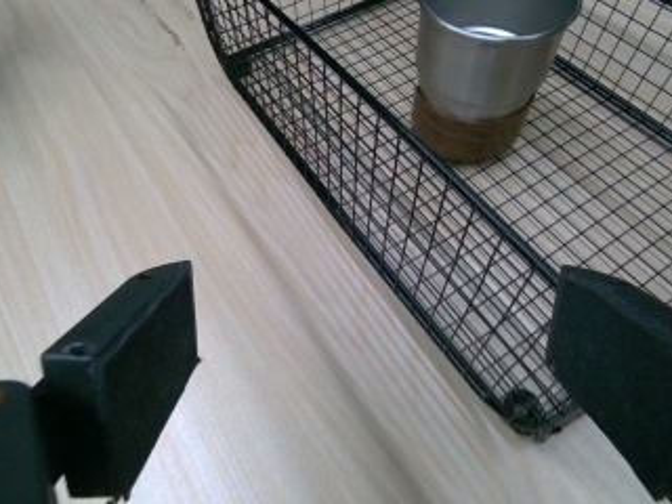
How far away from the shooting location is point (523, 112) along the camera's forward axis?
0.258 metres

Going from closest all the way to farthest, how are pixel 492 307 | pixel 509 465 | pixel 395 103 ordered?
pixel 509 465
pixel 492 307
pixel 395 103

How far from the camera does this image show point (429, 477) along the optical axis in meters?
0.195

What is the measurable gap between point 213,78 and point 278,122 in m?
0.075

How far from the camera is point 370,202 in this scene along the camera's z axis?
26.1 cm

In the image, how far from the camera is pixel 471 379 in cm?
21.6

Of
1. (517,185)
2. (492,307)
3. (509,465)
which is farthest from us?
(517,185)

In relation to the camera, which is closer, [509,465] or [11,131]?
[509,465]

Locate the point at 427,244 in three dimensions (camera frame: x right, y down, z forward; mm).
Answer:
(51, -4, 258)

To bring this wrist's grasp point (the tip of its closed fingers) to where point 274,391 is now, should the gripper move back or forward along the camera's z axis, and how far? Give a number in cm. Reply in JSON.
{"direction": "forward", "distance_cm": 10.5}

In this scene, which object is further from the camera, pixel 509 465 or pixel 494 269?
pixel 494 269

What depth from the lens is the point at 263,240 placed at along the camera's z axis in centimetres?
26.3

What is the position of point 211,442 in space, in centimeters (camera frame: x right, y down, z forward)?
(-5.7, 8.7, 20.6)

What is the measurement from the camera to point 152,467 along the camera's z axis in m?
0.202

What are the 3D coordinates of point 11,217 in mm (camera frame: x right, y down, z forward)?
(-204, -22, 281)

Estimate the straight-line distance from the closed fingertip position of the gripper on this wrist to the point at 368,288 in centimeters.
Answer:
13.3

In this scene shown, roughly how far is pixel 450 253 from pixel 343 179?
0.080m

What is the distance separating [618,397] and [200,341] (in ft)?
0.645

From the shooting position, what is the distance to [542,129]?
30.0 cm

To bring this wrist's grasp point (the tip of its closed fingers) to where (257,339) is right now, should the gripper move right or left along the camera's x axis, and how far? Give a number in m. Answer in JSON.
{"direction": "left", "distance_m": 0.047}

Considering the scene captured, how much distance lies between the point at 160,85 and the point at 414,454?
30.8 cm

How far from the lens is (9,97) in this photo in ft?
1.127

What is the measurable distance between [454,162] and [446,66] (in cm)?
7.2

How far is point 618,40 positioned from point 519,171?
0.508ft

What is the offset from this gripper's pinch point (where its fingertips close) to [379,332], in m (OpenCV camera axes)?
(0.015, 0.034, 0.118)

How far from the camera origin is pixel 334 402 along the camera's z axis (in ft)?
0.701

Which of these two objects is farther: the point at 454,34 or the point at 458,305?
the point at 458,305
